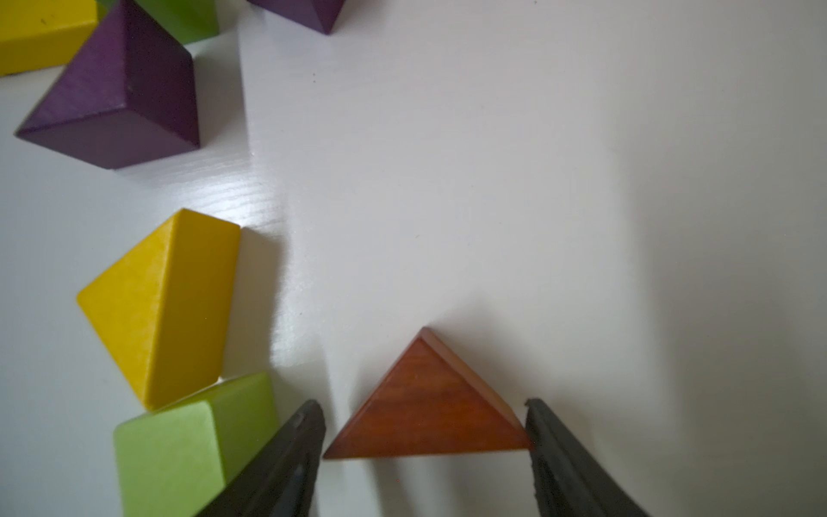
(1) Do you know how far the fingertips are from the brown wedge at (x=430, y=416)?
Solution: 11 millimeters
